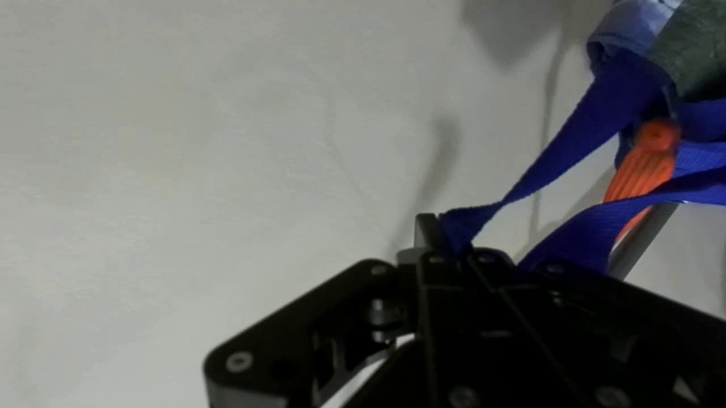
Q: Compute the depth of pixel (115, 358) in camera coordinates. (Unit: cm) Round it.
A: 40 cm.
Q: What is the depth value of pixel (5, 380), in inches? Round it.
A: 14 in.
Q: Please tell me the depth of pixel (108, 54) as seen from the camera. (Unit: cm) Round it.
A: 44 cm.
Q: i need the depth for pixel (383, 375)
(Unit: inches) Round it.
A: 3 in.
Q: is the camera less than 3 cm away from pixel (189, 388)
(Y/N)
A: N.
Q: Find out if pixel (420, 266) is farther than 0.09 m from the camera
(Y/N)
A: Y.
